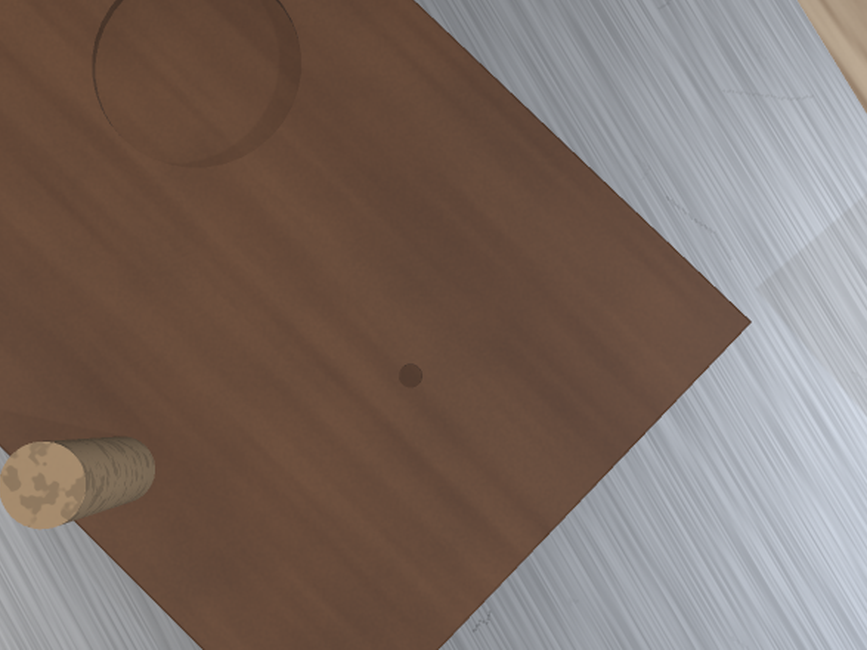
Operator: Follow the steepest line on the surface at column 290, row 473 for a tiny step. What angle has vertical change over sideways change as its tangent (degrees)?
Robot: approx. 0 deg
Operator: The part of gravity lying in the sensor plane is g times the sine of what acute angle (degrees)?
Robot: approx. 4 deg
